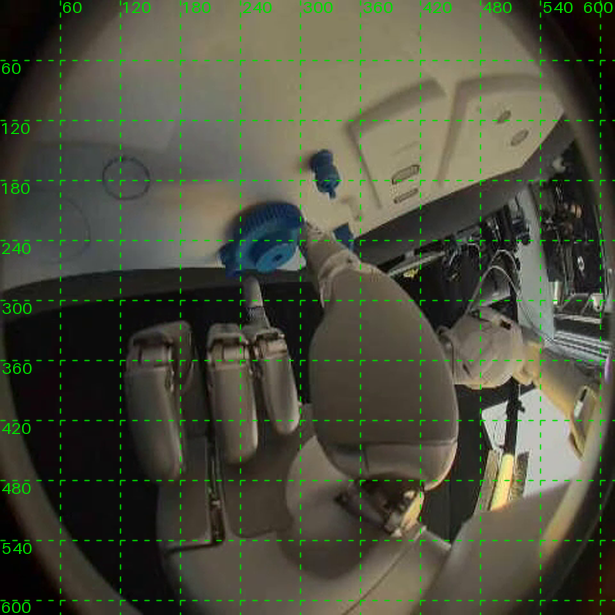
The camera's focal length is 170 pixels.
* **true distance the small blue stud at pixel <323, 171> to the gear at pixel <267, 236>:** 2.3 inches
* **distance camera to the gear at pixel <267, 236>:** 4.8 inches
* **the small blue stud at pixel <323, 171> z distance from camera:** 3.3 inches
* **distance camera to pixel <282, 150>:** 2.9 inches
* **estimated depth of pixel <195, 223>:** 3.9 inches
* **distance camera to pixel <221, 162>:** 2.6 inches
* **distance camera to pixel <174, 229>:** 3.7 inches
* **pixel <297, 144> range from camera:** 2.9 inches
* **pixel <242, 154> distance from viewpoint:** 2.7 inches
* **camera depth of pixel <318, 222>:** 6.5 inches
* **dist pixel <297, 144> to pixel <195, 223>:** 3.1 inches
